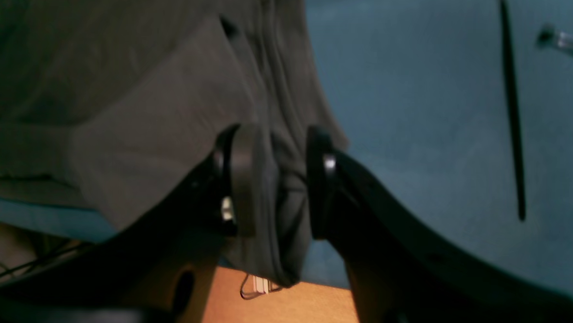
In the comparison between the spot at pixel [534, 124] and the spot at pixel [10, 302], the closer to the camera is the spot at pixel [10, 302].
Relative to the camera, the spot at pixel [303, 84] sits at a depth of 16 cm.
The distance between the lens and the spot at pixel [504, 103] is 14 cm.
Between the spot at pixel [534, 124] and the spot at pixel [10, 302], the distance is 20 cm.
The camera is separated from the spot at pixel [303, 94] by 16 cm.
From the look of it, the spot at pixel [459, 24] is 14 cm from the camera.
The range from the camera to the spot at pixel [449, 159] is 15 cm.
